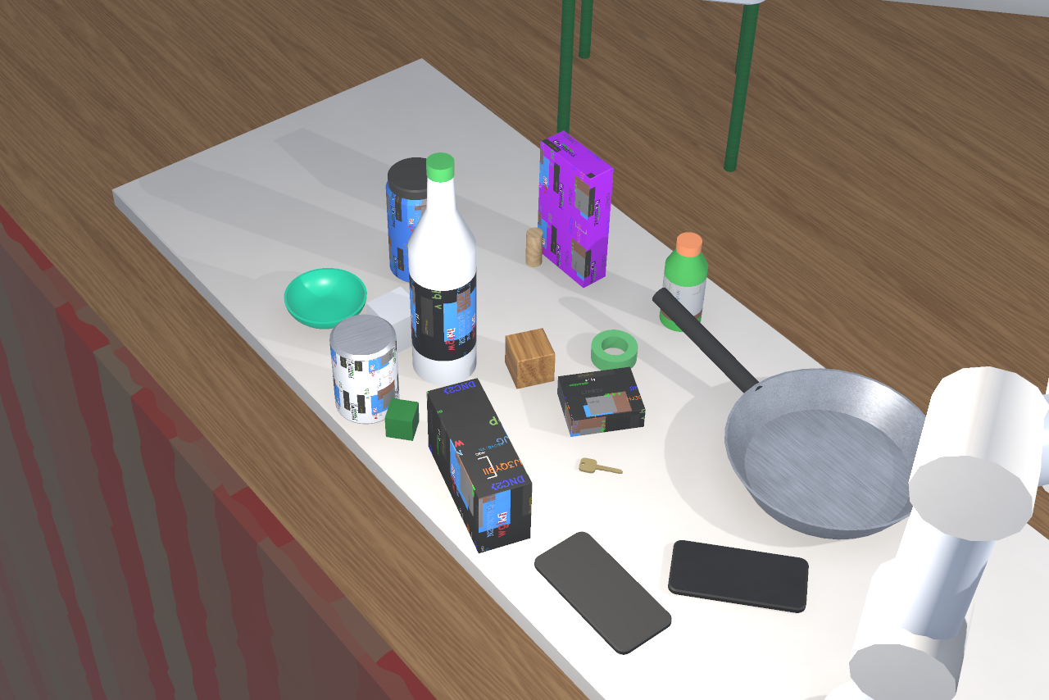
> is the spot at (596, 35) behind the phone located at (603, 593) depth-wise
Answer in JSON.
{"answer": true}
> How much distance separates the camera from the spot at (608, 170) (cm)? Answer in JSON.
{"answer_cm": 188}
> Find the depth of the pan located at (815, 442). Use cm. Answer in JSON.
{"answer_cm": 181}
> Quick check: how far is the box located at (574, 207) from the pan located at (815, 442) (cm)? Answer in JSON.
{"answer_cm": 40}
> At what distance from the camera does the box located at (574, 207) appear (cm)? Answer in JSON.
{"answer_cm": 192}
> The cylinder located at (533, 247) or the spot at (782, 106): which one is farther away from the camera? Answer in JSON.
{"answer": "spot at (782, 106)"}
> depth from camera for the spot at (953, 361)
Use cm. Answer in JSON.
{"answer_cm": 313}
